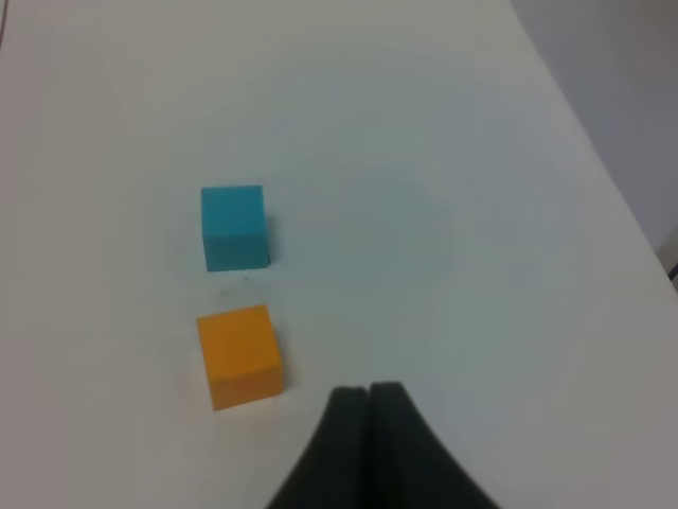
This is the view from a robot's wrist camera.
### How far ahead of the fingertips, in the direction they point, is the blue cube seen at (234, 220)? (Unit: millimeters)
295 mm.

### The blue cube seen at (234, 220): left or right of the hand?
Left.

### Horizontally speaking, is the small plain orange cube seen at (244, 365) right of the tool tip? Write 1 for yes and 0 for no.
0

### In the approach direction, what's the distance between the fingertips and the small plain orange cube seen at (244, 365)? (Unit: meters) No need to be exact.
0.20 m.

